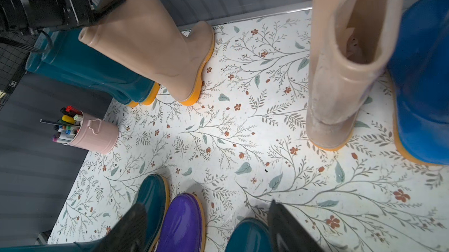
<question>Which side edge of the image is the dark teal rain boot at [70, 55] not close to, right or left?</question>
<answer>right</answer>
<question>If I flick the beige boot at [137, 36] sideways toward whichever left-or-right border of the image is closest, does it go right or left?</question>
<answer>left</answer>
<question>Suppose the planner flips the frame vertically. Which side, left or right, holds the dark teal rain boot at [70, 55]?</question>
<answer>left</answer>
